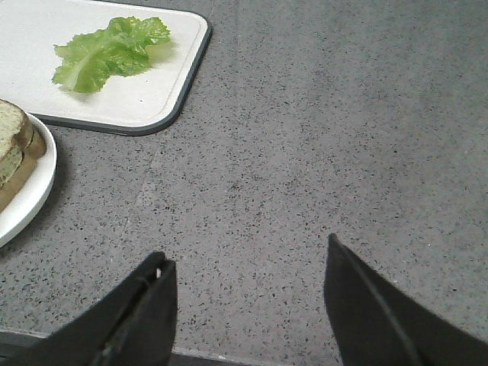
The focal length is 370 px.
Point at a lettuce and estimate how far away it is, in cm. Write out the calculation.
Pixel: (107, 52)
Endpoints: (53, 78), (167, 27)
Span in pixels = √((167 - 53)² + (78 - 27)²) = 125 px
True span ≈ 14.3 cm
Depth = focal length × true span / span in pixels = 370 × 14.3 / 125 = 42.3 cm
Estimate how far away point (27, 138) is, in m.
0.328
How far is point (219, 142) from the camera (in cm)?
37.7
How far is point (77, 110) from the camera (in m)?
0.390
